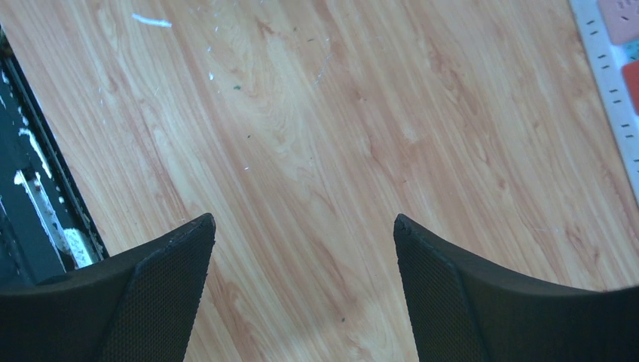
Please tell me whether pixel (319, 238) or pixel (496, 56) is farther from the camera. Tell me briefly. Looks like pixel (496, 56).
Estimate the distance between the camera and pixel (369, 256). No need to be exact. Tell me briefly. Depth: 12 inches.
Which would the camera see as farther away: pixel (74, 338) or pixel (376, 149)? Tell me briefly. Looks like pixel (376, 149).
Work out how far pixel (304, 152) is from the camera's viewpoint. No need to be exact. Tell me briefly. Close to 12 inches.
Report the depth value at pixel (268, 252). No need to be exact. Tell me briefly. Its depth is about 11 inches.
how far is pixel (496, 56) from pixel (268, 252) in real life
No need to be exact. Tell me briefly. I'd say 13 inches.
